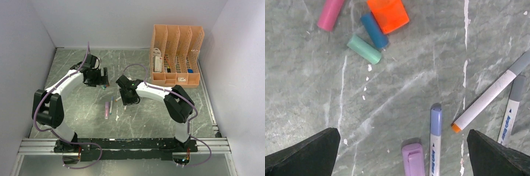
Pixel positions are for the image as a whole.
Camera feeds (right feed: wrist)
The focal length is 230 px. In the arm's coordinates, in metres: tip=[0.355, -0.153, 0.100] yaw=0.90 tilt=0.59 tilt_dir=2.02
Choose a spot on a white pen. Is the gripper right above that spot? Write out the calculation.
White pen: at (434, 150)
Spot straight below the gripper: (379, 91)
Gap right in the image ≈ 0.060 m
Gap up in the image ≈ -0.074 m
Image right, in the arm's axes = (cos(yaw), sin(yaw)) = (cos(0.90), sin(0.90)) = (0.622, 0.783)
Image up, in the arm's axes = (-sin(yaw), cos(yaw)) = (-0.783, 0.622)
Move = gap right × image right + gap up × image up = 0.060 × (0.622, 0.783) + (-0.074) × (-0.783, 0.622) = (0.095, 0.001) m
Goal = tip + move = (0.355, -0.153) + (0.095, 0.001) = (0.450, -0.152) m
Distance to move = √(0.095² + 0.001²) = 0.095 m
Lined up (within 0.02 m)? 0.095 ≥ 0.02, so no
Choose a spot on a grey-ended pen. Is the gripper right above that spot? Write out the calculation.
Grey-ended pen: at (510, 110)
Spot straight below the gripper: (379, 91)
Gap right in the image ≈ 0.157 m
Gap up in the image ≈ -0.034 m
Image right, in the arm's axes = (cos(yaw), sin(yaw)) = (cos(0.90), sin(0.90)) = (0.622, 0.783)
Image up, in the arm's axes = (-sin(yaw), cos(yaw)) = (-0.783, 0.622)
Move = gap right × image right + gap up × image up = 0.157 × (0.622, 0.783) + (-0.034) × (-0.783, 0.622) = (0.124, 0.102) m
Goal = tip + move = (0.355, -0.153) + (0.124, 0.102) = (0.479, -0.051) m
Distance to move = √(0.124² + 0.102²) = 0.161 m
Lined up (within 0.02 m)? 0.161 ≥ 0.02, so no
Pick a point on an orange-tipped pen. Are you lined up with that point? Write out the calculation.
Orange-tipped pen: at (492, 93)
Spot straight below the gripper: (379, 91)
Gap right in the image ≈ 0.124 m
Gap up in the image ≈ -0.007 m
Image right, in the arm's axes = (cos(yaw), sin(yaw)) = (cos(0.90), sin(0.90)) = (0.622, 0.783)
Image up, in the arm's axes = (-sin(yaw), cos(yaw)) = (-0.783, 0.622)
Move = gap right × image right + gap up × image up = 0.124 × (0.622, 0.783) + (-0.007) × (-0.783, 0.622) = (0.083, 0.093) m
Goal = tip + move = (0.355, -0.153) + (0.083, 0.093) = (0.438, -0.060) m
Distance to move = √(0.083² + 0.093²) = 0.125 m
Lined up (within 0.02 m)? 0.125 ≥ 0.02, so no
